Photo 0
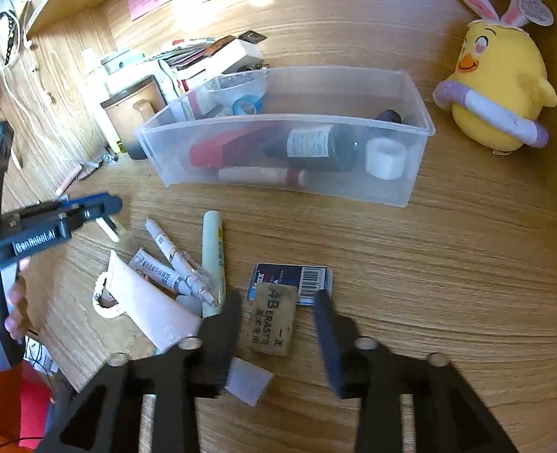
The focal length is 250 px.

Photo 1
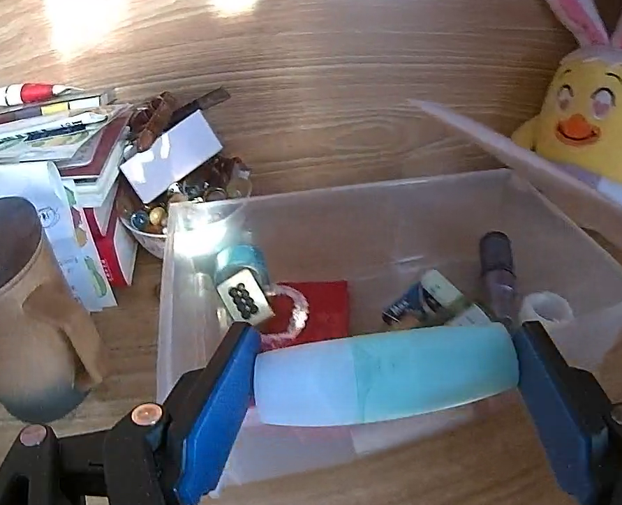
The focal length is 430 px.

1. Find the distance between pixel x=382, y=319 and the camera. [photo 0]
~12.9 cm
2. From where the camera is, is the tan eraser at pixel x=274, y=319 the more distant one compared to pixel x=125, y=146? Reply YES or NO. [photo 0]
NO
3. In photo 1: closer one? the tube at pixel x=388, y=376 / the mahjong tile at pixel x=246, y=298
the tube
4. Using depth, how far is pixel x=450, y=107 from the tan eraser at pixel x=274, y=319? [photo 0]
~31.9 cm
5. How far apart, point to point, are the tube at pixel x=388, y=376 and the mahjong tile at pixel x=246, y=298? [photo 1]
~17.6 cm
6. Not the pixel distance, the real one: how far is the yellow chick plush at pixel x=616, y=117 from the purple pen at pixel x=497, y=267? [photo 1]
~17.2 cm
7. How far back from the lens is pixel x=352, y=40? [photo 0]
~28.5 cm
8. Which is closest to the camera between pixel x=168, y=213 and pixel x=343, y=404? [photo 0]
pixel x=343, y=404
